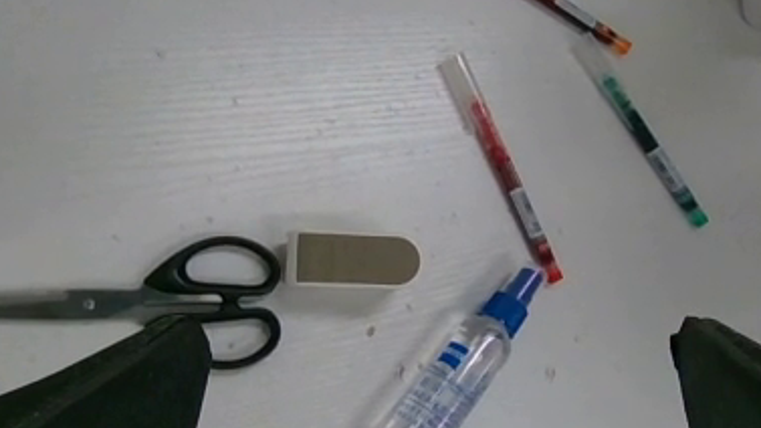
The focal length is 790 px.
fingertips to the green pen near (590,55)	14.7 inches
end effector approach offset of the scissors near (168,291)	5.3 inches
axial distance tip to the blue-capped bottle near (428,416)	4.0 inches
the blue-capped bottle near (428,416) horizontal offset from tool tip	left 0.6 inches
